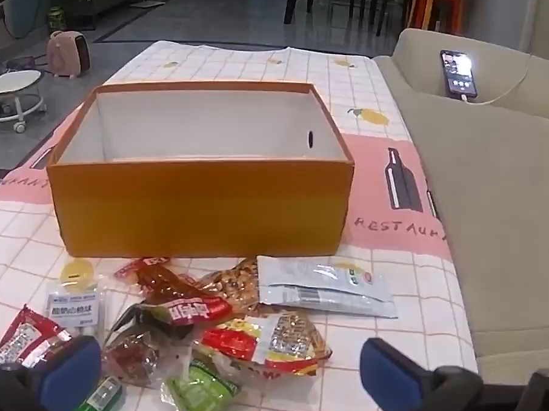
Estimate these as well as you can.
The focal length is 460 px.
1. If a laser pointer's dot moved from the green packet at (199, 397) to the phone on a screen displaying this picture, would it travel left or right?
right
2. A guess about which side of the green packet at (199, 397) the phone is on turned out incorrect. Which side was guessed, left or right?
left
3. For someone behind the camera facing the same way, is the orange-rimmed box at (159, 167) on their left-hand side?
yes
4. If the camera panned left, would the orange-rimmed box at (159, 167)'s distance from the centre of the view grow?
no
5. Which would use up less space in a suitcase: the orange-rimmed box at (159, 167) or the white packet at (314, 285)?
the white packet
